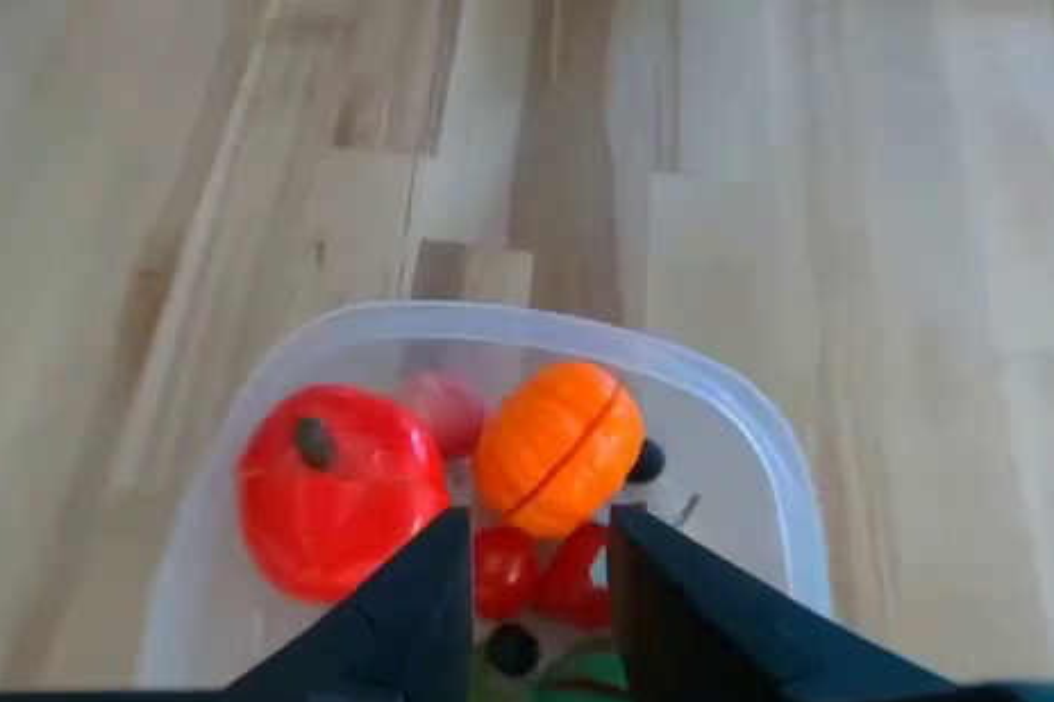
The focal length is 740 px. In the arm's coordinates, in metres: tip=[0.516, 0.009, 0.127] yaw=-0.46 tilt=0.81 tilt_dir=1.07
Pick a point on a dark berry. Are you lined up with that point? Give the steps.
Dark berry: pixel (514, 650)
Where the gripper would land if it went straight down: (500, 647)
Gap right in the picture ≈ 0.004 m
Gap up in the picture ≈ -0.001 m
Picture right, in the arm's axes = (cos(yaw), sin(yaw)) = (cos(-0.46), sin(-0.46)) = (0.896, -0.444)
Picture up, in the arm's axes = (-sin(yaw), cos(yaw)) = (0.444, 0.896)
Move = gap right × picture right + gap up × picture up = 0.004 × (0.896, -0.444) + (-0.001) × (0.444, 0.896) = (0.003, -0.003) m
New position = tip + move = (0.516, 0.009) + (0.003, -0.003) = (0.519, 0.006) m
Length of the move = √(0.003² + (-0.003)²) = 0.004 m
Lined up (within 0.02 m)? 0.004 < 0.02, so yes
